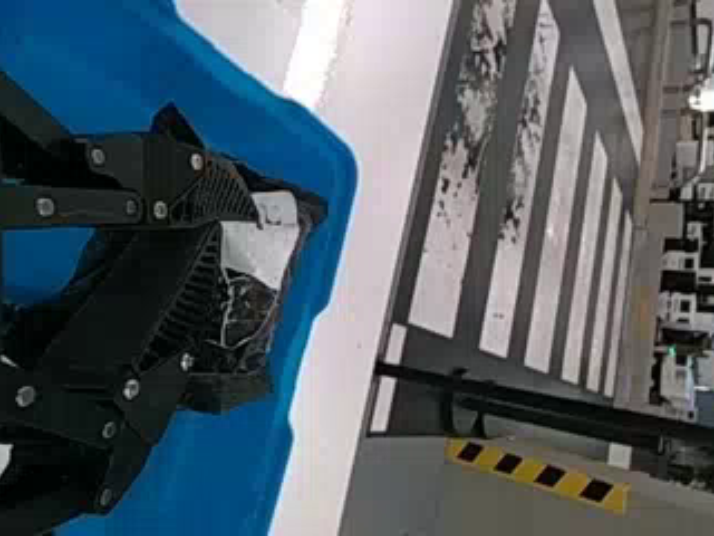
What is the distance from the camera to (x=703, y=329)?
838.2 centimetres

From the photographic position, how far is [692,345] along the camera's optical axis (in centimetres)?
833.1

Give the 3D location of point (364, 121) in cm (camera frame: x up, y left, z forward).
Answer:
(14.7, -0.9, 48.9)

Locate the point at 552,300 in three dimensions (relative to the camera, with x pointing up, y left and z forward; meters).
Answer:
(-0.240, -1.446, 3.457)

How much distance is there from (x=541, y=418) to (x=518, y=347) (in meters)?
0.90

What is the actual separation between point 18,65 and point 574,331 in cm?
431.5

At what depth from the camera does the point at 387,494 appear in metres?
1.92

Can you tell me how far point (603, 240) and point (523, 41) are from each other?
2.68 meters

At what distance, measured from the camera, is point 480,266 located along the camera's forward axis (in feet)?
8.07

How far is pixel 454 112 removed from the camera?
7.011ft

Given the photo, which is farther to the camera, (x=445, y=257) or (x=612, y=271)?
(x=612, y=271)

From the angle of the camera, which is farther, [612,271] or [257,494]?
[612,271]

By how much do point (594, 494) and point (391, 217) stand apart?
187.8 cm

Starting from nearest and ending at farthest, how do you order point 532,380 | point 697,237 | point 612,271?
point 532,380 → point 612,271 → point 697,237

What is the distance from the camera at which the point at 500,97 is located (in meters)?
2.52

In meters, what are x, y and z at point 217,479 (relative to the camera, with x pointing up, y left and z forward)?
(-0.141, 0.092, 0.334)

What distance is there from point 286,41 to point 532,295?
2981mm

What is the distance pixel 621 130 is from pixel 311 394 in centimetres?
568.1

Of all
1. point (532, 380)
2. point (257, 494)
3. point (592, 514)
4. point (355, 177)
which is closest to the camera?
point (257, 494)

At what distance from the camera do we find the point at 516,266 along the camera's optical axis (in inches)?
112.28

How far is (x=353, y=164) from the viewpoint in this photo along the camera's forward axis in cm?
36.2

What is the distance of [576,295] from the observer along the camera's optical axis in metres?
3.97
